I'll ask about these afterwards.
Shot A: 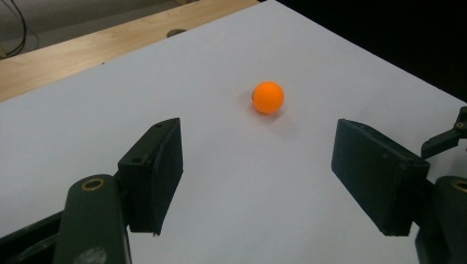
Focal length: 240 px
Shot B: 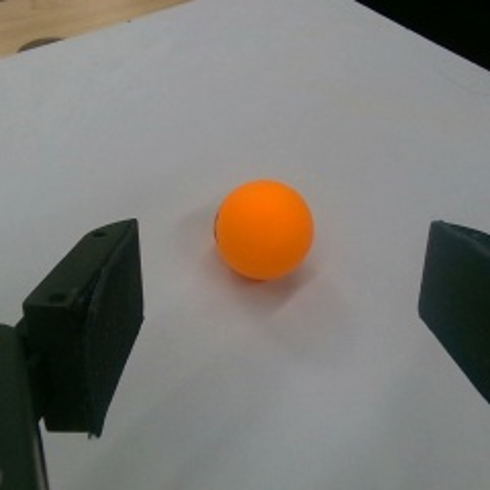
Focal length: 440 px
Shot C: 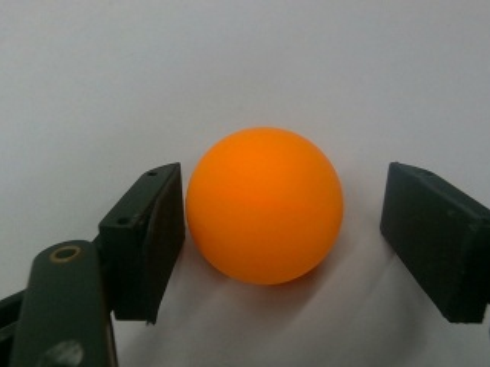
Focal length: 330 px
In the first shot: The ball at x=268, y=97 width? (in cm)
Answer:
3.8 centimetres
